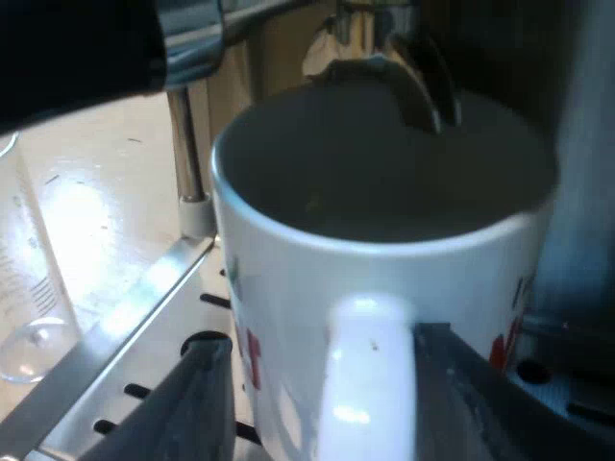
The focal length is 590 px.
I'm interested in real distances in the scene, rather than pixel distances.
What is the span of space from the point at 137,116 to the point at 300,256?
40.4 centimetres

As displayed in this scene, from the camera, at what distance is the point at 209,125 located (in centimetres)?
21.0

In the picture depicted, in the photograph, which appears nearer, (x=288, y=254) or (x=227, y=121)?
(x=288, y=254)

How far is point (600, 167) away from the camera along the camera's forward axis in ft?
0.55

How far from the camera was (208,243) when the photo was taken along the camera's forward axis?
0.26m

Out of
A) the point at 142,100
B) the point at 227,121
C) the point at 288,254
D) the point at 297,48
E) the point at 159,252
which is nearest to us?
the point at 288,254

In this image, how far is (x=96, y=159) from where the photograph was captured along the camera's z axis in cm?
42.7

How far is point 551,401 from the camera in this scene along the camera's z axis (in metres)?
0.19

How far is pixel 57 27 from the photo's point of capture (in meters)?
0.08

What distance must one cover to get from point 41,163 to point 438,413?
0.40 m

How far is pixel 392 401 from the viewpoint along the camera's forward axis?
100 millimetres

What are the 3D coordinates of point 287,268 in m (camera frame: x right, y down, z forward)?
(-0.006, 0.006, 0.119)

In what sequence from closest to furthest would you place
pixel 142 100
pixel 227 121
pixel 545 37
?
pixel 545 37, pixel 227 121, pixel 142 100

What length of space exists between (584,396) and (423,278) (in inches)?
4.35

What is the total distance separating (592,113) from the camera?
0.16 metres

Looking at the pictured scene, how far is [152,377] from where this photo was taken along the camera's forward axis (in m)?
0.20

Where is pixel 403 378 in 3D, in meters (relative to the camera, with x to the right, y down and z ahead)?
(0.015, 0.025, 0.105)

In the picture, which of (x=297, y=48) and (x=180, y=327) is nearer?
(x=297, y=48)

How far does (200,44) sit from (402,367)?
6.6 centimetres

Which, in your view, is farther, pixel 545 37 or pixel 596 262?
pixel 596 262

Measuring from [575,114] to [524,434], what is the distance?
0.356ft

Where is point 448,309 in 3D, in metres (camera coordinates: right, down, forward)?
(0.028, 0.014, 0.124)

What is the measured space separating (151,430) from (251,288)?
0.05 m
